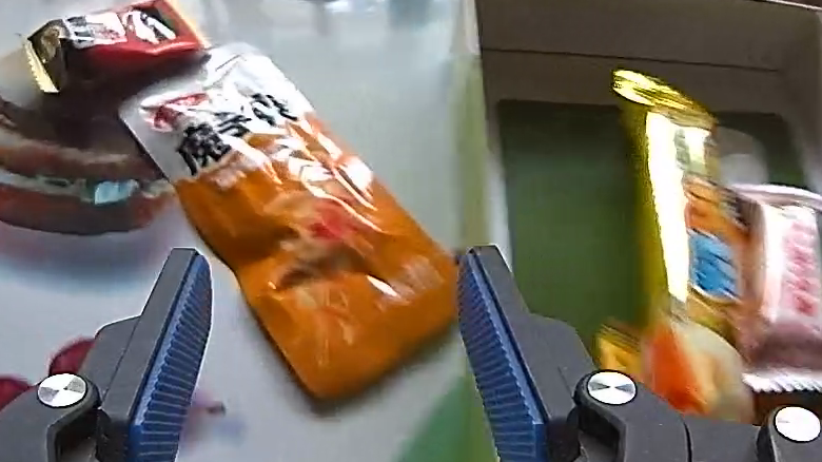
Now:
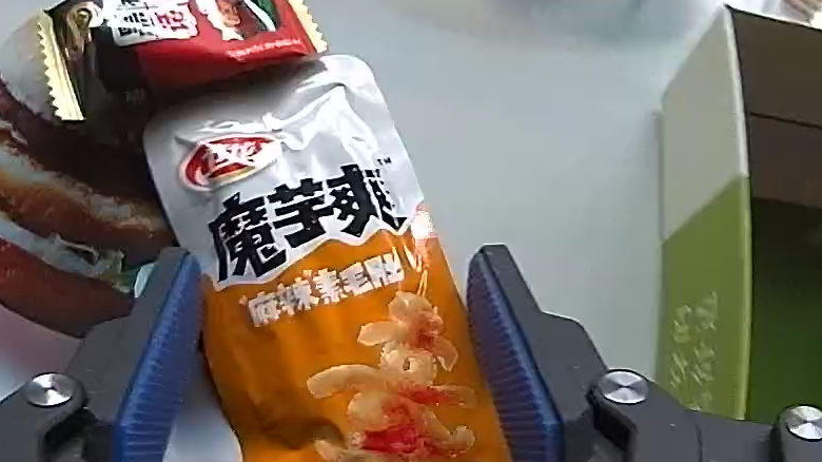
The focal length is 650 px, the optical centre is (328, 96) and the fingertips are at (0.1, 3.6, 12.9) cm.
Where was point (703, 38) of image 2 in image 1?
out of view
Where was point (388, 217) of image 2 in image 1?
[288, 117]
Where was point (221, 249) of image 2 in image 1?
[189, 158]
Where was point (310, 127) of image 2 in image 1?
[227, 81]
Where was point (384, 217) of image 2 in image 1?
[286, 117]
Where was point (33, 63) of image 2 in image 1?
[17, 74]
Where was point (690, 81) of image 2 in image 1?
[455, 28]
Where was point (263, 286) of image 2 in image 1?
[221, 167]
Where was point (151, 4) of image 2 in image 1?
[97, 25]
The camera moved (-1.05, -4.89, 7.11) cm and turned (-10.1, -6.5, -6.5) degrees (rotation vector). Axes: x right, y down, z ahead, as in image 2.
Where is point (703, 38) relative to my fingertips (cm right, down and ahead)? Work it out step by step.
Same point in image 1: out of view, so can't triangulate
Depth by eye: about 12.1 cm
Right of the camera: about 8.0 cm
Down from the camera: about -1.2 cm
From the fingertips = (right, down, depth) - fingertips = (8.0, -1.2, 12.1) - (0.1, 3.6, 12.9) = (7.9, -4.8, -0.8) cm
Between the fingers? no
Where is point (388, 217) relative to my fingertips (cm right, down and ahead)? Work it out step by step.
Same point in image 1: (288, 117)
Lens distortion: small
With the camera's turn undone = (288, 117) rotated by (10.1, 6.5, 6.5) degrees = (366, 1)
Parallax in y = 1 - 217 = -216 px
Pixels from centre = 1 - 96 = -95 px
Depth = (focal length * move down - pixels from centre * move ahead) / parallax = (650 * (-4.89) - (-95) * 7.11) / (-216) = (-3178.5 - (-675.45)) / (-216) = -2503.05 / (-216) = 11.6 cm
Right of the camera = (x - centre x) * depth / focal length = (388 - 328) * 11.6 / 650 = 1.1 cm
Down from the camera = (y - centre y) * depth / focal length = (217 - 96) * 11.6 / 650 = 2.2 cm
From the fingertips = (right, down, depth) - fingertips = (1.1, 2.2, 11.6) - (0.1, 3.6, 12.9) = (1.0, -1.4, -1.3) cm
Between the fingers? maybe
